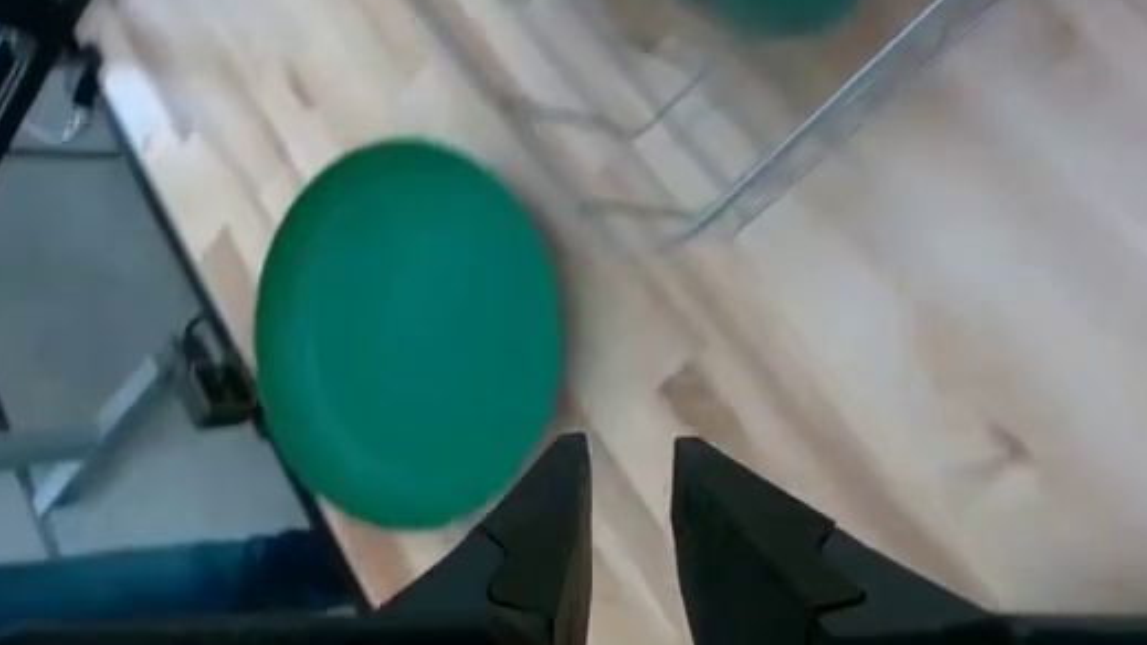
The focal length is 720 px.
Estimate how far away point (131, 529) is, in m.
1.991
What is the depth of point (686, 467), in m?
0.095
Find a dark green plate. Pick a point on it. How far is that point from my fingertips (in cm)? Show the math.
Where the fingertips would meet: at (633, 471), depth: about 10.9 cm
Dark green plate: at (407, 299), depth: about 48.7 cm
Forward = object depth - fingertip depth = 48.7 - 10.9 = 37.8 cm
Right of the fingertips: about -11.7 cm
Down from the fingertips: about -5.3 cm
Distance = sqrt(forward^2 + right^2 + down^2) = sqrt(37.8^2 + (-11.7)^2 + (-5.3)^2) = 39.9 cm
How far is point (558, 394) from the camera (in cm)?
43.4
